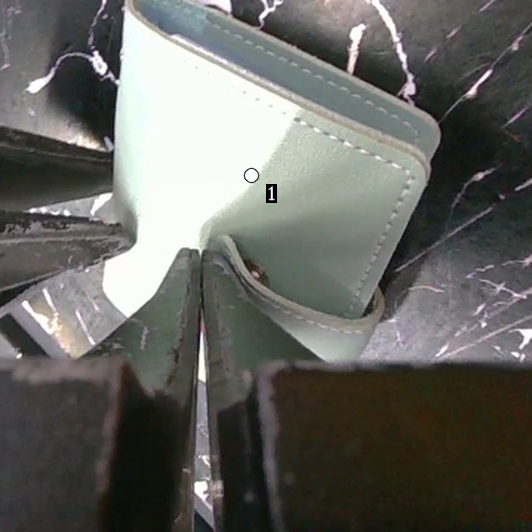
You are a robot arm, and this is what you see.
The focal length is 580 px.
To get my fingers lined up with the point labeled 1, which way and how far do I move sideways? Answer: right: 1 cm
